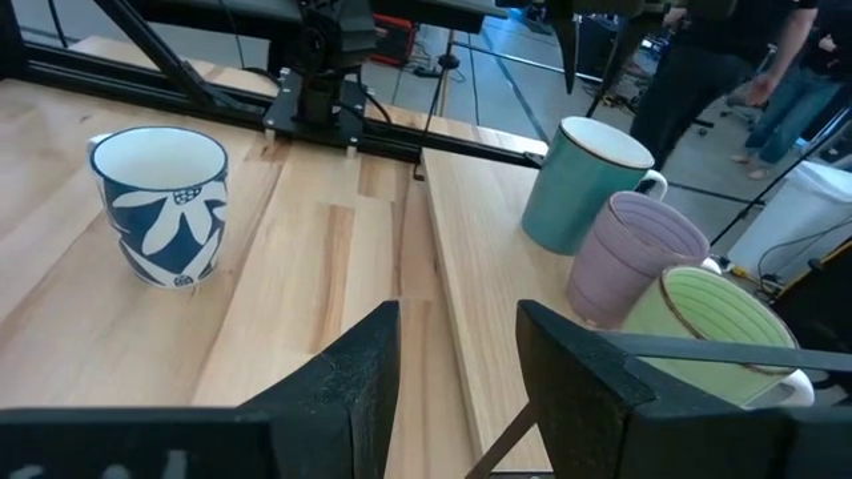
Which side of the lilac mug at (643,240) is its near side to the gripper, left or right, as the camera sees it?
left
If a line-scan sensor read this frame column by column starting from the left edge, which would it capture first, the green mug at (694,305) or the white patterned mug at (157,164)?
the white patterned mug
In the camera image, which way does the gripper travel when it goes straight from the white patterned mug at (157,164) over to the green mug at (694,305): right or left?
right
If a banner gradually covered the image from the bottom up, which of the white patterned mug at (157,164) or the lilac mug at (643,240) would be hidden first?
the lilac mug
After the wrist spins the camera 180 degrees about its viewing axis, where does the lilac mug at (643,240) appear, left or right?
left
